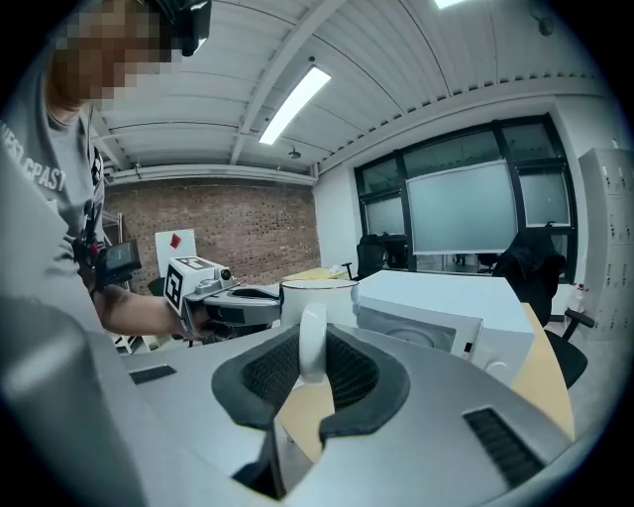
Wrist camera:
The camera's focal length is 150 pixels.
Give me the range from the camera to the spot at (x=227, y=202). Give it in metres.
2.46 metres
How far from the camera would you say the spot at (x=196, y=179) is? Give it in metres.
2.09 metres
Which is nearer to us in this shot, the spot at (x=353, y=250) or the spot at (x=236, y=152)?
The spot at (x=236, y=152)
From this vantage point, how far off is the spot at (x=380, y=177)? Give it in metres.
2.59 metres
If you measured straight from the spot at (x=401, y=174) to the spot at (x=340, y=164) with a ruler, what would you get? Give it in metres.
1.25 metres
In the actual world, the spot at (x=353, y=250) is how far from the spot at (x=227, y=202)? Give it in metres.
2.60 metres
ok so the spot at (x=401, y=174) and the spot at (x=340, y=164), which one is further away from the camera in this shot
The spot at (x=340, y=164)
How far apart, point to point, are the spot at (x=236, y=152) and the spot at (x=380, y=177)? Give it in metres.
2.61 metres
